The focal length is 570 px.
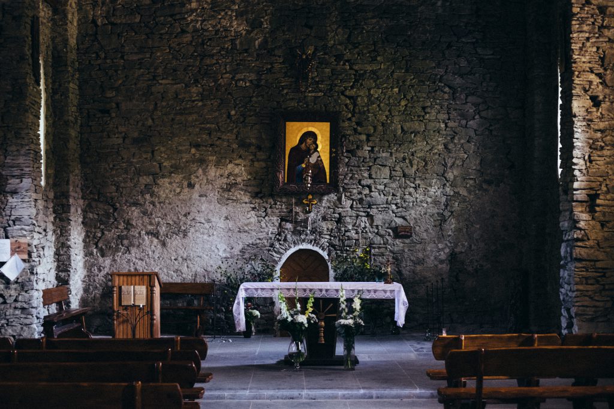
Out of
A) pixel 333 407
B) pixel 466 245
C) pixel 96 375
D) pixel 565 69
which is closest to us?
pixel 96 375

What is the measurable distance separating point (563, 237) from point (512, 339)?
3.64 m

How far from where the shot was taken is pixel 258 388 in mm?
5406

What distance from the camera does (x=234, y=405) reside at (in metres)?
5.06

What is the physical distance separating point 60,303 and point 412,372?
5.05m

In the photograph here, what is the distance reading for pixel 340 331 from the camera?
601cm

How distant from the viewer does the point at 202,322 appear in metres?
8.24

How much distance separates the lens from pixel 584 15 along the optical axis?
7215 millimetres

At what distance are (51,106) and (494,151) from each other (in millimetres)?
6971

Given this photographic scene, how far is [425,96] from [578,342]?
18.3ft

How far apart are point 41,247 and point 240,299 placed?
3249 millimetres

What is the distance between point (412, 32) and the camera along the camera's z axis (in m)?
9.10

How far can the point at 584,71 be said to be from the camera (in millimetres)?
7191

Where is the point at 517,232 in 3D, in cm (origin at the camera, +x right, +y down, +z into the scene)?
(334, 45, 896)

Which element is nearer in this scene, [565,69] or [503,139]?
[565,69]

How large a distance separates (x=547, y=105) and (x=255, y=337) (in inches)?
223

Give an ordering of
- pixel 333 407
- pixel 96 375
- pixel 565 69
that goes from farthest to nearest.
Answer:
pixel 565 69 → pixel 333 407 → pixel 96 375

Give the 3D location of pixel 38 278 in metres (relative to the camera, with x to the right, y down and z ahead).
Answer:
(-3.76, 1.04, 7.93)

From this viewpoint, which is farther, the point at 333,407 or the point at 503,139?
the point at 503,139

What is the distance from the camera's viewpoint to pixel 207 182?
9047mm

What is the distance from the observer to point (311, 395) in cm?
524

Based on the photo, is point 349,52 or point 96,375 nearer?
point 96,375

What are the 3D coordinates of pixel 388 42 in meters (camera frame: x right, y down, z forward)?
(1.32, -2.62, 9.11)
